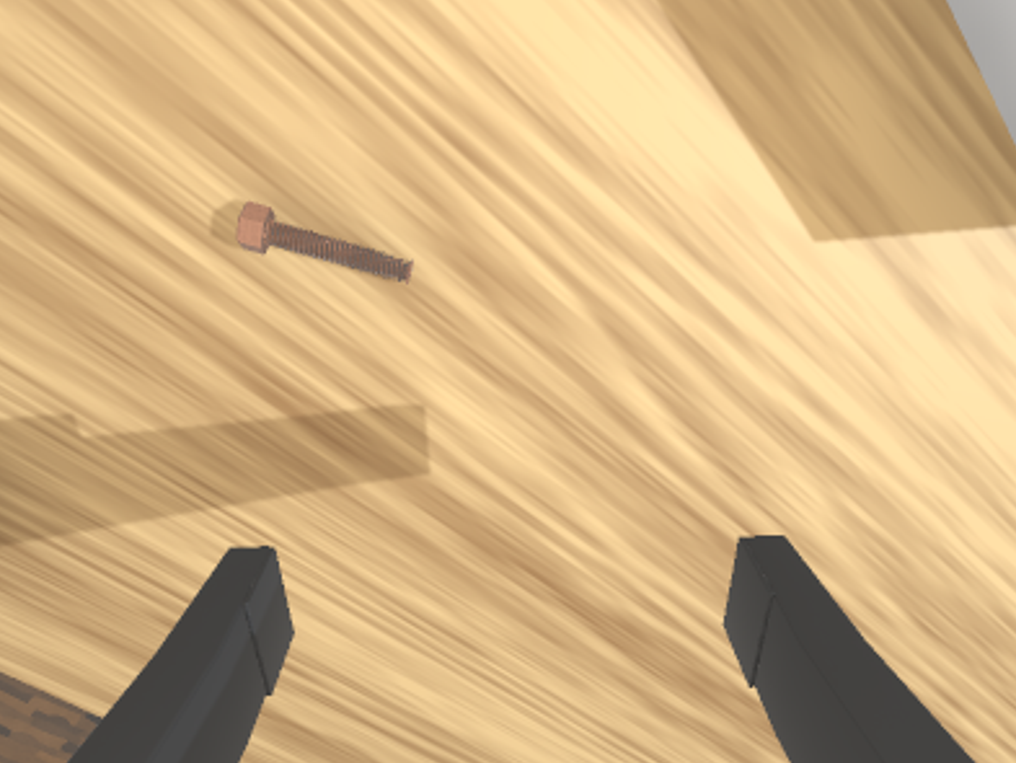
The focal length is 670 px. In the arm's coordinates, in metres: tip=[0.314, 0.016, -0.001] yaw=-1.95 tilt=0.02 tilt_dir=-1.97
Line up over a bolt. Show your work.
Bolt: at (314, 244)
Where the gripper would land: (499, 414)
Gap right in the image ≈ -0.040 m
Gap up in the image ≈ 0.047 m
Image right, in the arm's axes = (cos(yaw), sin(yaw)) = (cos(-1.95), sin(-1.95)) = (-0.370, -0.929)
Image up, in the arm's axes = (-sin(yaw), cos(yaw)) = (0.929, -0.370)
Move = gap right × image right + gap up × image up = -0.040 × (-0.370, -0.929) + 0.047 × (0.929, -0.370) = (0.058, 0.020) m
Target = tip + move = (0.314, 0.016) + (0.058, 0.020) = (0.372, 0.036) m
Distance to move = √(0.058² + 0.020²) = 0.061 m
Already lined up (within 0.02 m)? 0.061 ≥ 0.02, so no
